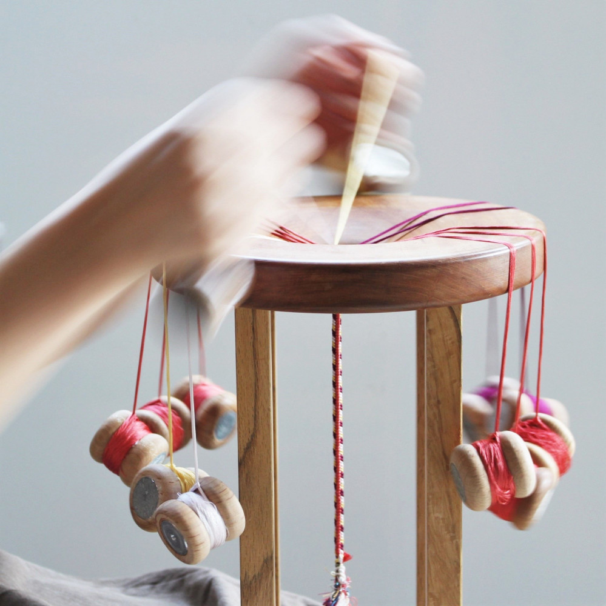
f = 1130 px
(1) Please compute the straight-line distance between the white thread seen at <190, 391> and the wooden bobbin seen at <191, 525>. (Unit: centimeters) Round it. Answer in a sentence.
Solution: It comes to 8 centimetres.
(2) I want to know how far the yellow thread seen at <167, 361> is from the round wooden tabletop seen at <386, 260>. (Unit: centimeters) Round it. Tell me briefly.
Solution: About 15 centimetres, straight-line.
